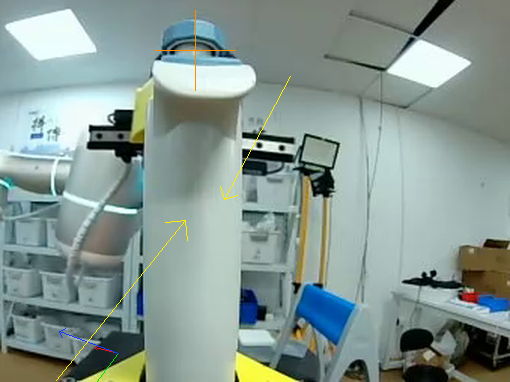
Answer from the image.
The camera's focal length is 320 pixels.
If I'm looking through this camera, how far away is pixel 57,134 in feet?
roughly 8.7 feet
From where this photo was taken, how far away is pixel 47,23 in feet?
roughly 5.7 feet
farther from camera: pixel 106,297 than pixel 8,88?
no
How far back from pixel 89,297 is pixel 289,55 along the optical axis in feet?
roughly 1.6 feet
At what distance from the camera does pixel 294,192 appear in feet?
roughly 7.7 feet
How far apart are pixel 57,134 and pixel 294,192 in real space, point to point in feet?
roughly 7.5 feet
